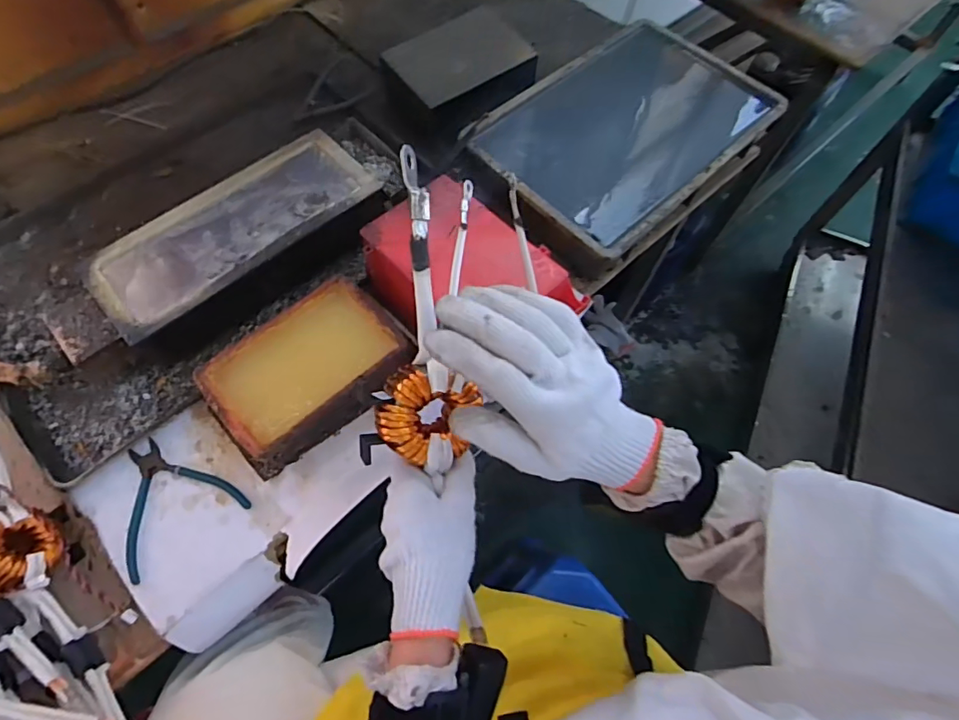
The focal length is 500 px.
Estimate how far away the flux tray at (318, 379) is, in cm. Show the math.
Endpoints: (224, 430), (388, 312)
Real size: about 23.1 cm
Size in pixels = sqrt((388 - 224)^2 + (430 - 312)^2) = 202 px
Distance from the camera = focal length * real size / size in pixels = 500 * 23.1 / 202 = 57.2 cm
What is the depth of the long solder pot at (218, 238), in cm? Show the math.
Endpoints: (100, 308), (348, 152)
Real size: about 37.4 cm
Size in pixels = sqrt((348 - 100)^2 + (308 - 152)^2) = 293 px
Distance from the camera = focal length * real size / size in pixels = 500 * 37.4 / 293 = 63.8 cm
